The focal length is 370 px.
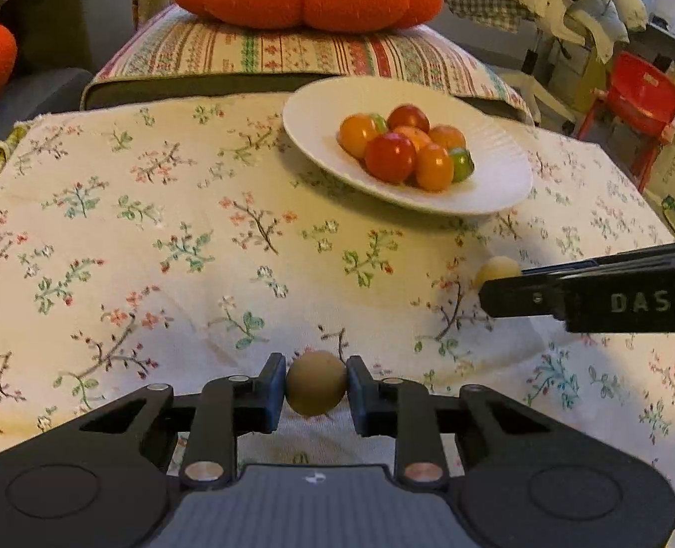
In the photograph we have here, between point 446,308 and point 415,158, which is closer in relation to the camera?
point 446,308

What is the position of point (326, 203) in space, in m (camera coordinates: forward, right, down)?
(0.264, -0.008, -0.050)

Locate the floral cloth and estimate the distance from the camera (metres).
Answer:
(126,246), 0.215 metres

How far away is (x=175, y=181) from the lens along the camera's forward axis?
26.1 cm

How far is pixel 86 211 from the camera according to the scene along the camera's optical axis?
0.225 m

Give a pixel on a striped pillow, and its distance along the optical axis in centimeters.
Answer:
(236, 51), 34.1 centimeters

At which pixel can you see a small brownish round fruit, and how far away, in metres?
[317,381], 0.135 metres

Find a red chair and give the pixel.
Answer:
(635, 96)

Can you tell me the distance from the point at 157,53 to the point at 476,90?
0.378m

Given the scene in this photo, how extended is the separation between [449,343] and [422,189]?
0.124 metres

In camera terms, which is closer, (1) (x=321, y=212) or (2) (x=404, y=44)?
(1) (x=321, y=212)

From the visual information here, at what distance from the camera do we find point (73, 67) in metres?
0.365

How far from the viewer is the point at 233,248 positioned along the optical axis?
225 mm

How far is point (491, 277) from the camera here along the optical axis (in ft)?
0.577

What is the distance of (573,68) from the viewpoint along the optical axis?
1.497 metres

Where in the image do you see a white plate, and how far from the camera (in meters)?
(316, 121), 0.289 meters

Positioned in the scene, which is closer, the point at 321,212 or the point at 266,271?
the point at 266,271

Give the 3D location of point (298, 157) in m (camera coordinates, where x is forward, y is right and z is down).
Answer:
(0.297, -0.032, -0.096)

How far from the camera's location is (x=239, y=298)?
20.3cm

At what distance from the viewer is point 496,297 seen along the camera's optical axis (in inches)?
6.32

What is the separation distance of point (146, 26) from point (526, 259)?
60.5 cm

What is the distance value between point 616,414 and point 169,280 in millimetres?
303
